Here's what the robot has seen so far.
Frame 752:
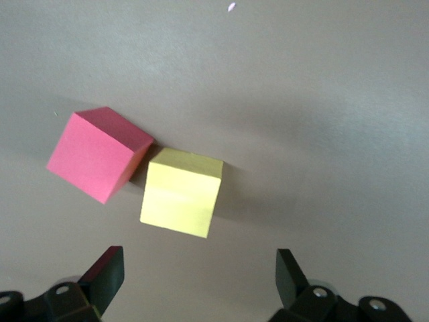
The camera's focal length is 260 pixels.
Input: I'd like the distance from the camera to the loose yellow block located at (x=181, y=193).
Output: Roughly 0.23 m
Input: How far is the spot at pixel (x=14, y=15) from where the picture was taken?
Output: Roughly 0.25 m
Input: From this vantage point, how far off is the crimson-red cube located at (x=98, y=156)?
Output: Roughly 0.22 m
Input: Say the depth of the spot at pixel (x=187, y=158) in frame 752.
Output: Roughly 0.26 m
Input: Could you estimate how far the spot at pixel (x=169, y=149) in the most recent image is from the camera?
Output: Roughly 0.27 m
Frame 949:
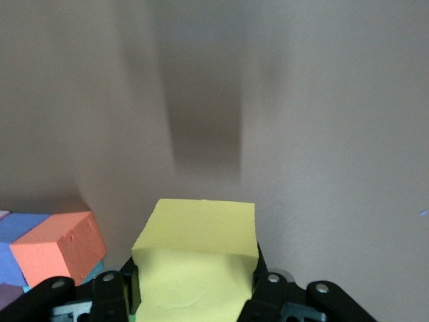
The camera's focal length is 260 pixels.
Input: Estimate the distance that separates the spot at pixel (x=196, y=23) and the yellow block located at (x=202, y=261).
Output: Roughly 0.20 m
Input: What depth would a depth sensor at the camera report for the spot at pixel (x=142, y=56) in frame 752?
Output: Roughly 0.25 m
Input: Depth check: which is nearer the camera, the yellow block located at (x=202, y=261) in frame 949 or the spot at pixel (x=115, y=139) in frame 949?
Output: The yellow block located at (x=202, y=261) in frame 949
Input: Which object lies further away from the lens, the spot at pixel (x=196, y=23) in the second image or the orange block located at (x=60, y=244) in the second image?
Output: The orange block located at (x=60, y=244) in the second image
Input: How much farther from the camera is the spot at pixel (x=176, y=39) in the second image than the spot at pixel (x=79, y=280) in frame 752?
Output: 0.12 m
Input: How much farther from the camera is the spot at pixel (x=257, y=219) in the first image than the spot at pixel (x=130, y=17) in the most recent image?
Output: 0.07 m
